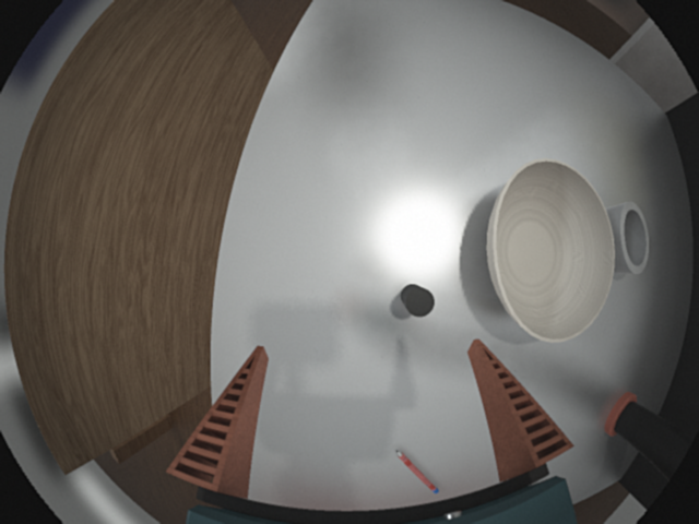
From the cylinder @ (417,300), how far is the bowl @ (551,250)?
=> Around 18.8cm, point to point.
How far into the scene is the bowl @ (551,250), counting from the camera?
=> Roughly 21.4cm.
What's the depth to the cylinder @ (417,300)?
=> It's about 19.0cm away.
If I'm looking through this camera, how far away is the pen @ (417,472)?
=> 22.2cm, roughly.
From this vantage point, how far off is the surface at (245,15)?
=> That's 106.3cm.
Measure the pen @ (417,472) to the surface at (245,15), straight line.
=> Approximately 256.4cm.
